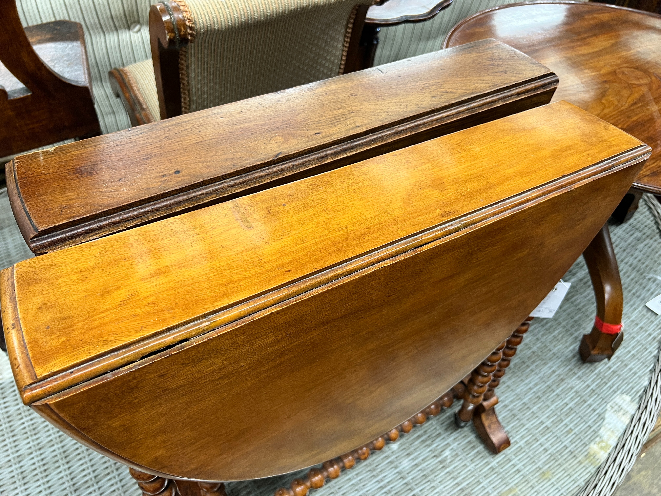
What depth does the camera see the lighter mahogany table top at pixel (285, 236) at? 0.769 metres.
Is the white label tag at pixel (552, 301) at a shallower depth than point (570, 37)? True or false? True.
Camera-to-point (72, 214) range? 0.761 metres.
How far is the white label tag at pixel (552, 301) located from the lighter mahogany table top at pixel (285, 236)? 0.710 metres.
